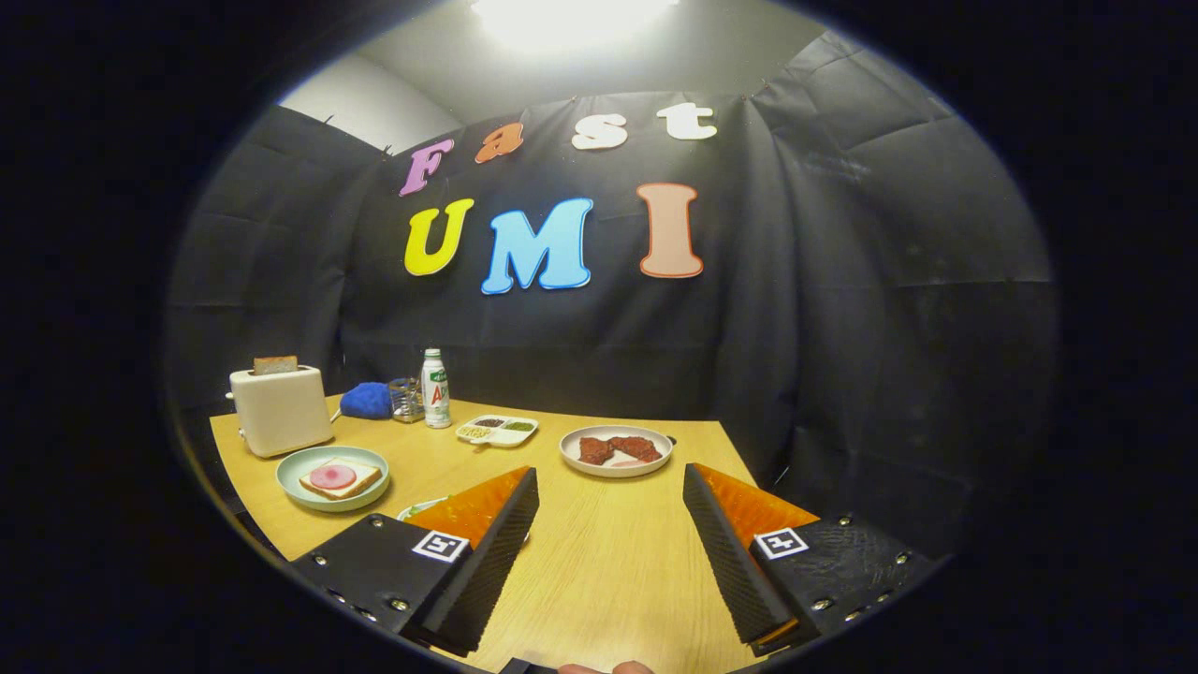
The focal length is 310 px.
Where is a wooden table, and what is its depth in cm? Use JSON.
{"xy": [609, 571], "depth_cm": 21.7}
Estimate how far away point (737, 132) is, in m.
0.66
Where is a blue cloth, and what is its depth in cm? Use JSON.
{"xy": [367, 400], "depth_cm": 59.8}
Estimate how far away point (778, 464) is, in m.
0.67
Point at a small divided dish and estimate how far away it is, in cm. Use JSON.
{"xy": [498, 430], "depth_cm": 61.4}
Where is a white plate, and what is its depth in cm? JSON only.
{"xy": [656, 462], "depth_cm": 45.3}
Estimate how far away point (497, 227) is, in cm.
84.3
